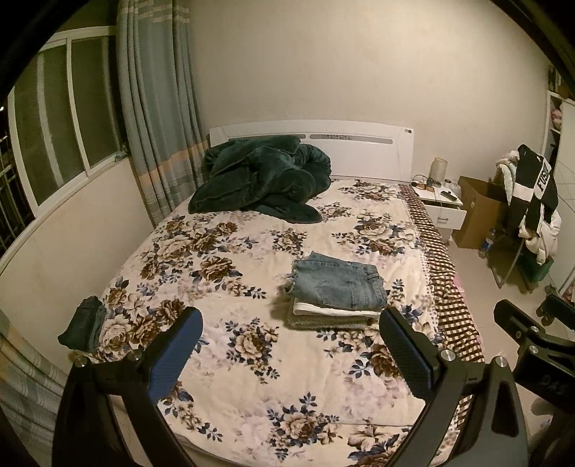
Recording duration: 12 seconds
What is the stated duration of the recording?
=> The stated duration of the recording is 12 seconds.
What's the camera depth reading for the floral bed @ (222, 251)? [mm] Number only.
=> 1057
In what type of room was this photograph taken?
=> A bedroom.
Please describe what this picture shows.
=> The picture shows a bedroom viewed from above, with a floral-covered bed holding a stack of folded fabric and a bundled dark blanket, a curtained window to the left, and black gripper parts in the foreground.
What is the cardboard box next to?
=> The cardboard box is next to the white bedside table.
